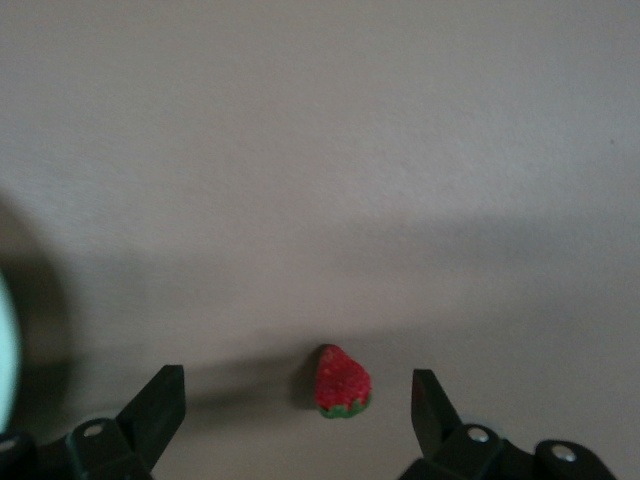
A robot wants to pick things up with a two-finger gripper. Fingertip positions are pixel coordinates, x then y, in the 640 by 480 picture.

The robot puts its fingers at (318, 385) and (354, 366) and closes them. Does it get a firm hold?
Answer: No

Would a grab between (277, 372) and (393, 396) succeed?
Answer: Yes

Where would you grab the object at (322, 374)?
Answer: [[292, 397], [379, 355]]

